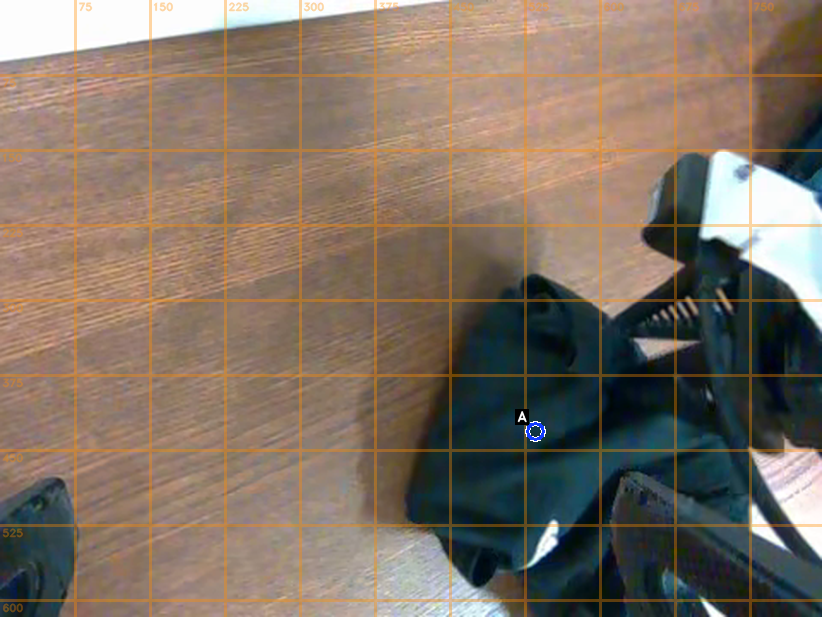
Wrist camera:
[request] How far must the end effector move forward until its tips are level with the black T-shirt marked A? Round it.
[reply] 16 cm
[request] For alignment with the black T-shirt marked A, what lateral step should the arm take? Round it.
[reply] 10 cm right
